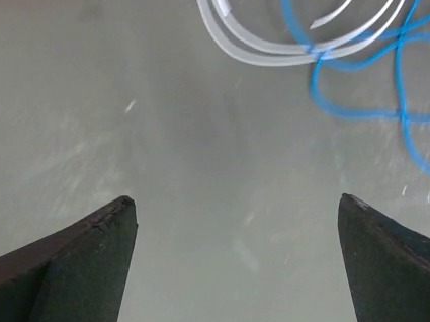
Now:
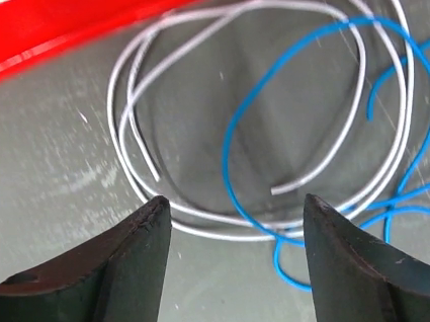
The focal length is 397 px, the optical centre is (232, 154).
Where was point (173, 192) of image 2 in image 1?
[237, 24]
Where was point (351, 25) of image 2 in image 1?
out of view
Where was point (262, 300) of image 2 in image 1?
[302, 121]
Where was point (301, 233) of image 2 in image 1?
[333, 59]
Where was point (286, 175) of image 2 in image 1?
[323, 10]
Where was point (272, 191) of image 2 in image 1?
[311, 26]
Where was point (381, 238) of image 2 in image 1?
[394, 64]
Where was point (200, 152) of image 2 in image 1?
out of view
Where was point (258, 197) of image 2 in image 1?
[301, 29]
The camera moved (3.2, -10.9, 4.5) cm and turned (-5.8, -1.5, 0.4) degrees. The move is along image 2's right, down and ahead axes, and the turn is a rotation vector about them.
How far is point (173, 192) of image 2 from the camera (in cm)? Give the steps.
In image 1: (237, 24)
Lens distortion: small
With the camera's turn undone = (237, 24) rotated by (5.8, 1.5, -0.4) degrees = (247, -22)
Shift in y = -22 − 192 = -214 px
Pixels from centre = -22 − 154 = -176 px
Depth = (focal length × move down − pixels from centre × move ahead) ÷ shift = (397 × (-10.9) − (-176) × 4.5) ÷ (-214) = (-4327.3 − (-792)) ÷ (-214) = -3535.3 ÷ (-214) = 16.5 cm
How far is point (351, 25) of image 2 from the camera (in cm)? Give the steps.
In image 1: out of view, so can't triangulate
Depth ≈ 13.9 cm
